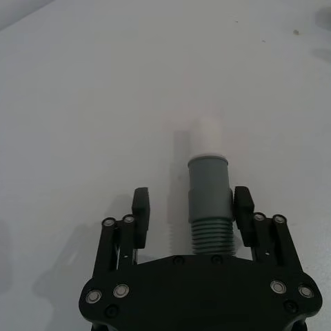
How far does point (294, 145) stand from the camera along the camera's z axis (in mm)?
193

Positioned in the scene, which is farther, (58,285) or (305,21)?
(305,21)

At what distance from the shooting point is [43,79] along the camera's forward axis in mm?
231

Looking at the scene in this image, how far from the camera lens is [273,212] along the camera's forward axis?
0.176 meters

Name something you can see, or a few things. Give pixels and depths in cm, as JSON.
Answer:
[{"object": "grey collar", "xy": [207, 193], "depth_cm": 15.9}]

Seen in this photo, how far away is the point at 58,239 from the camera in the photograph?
0.588 feet

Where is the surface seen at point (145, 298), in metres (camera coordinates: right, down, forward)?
(-0.007, 0.047, 0.096)

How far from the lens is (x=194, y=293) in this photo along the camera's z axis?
0.316 feet

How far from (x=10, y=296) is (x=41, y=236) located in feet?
0.123

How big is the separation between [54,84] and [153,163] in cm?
11.0

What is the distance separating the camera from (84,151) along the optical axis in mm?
202

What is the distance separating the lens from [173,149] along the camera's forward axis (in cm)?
19.9

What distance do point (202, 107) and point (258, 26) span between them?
0.100m

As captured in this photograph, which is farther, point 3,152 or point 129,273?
point 3,152

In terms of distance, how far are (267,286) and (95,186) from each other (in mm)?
131

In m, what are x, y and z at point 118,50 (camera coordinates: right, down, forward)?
(-0.040, -0.100, 0.238)

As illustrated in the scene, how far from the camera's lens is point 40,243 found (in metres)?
0.179

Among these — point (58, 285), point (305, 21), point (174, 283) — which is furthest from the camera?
point (305, 21)
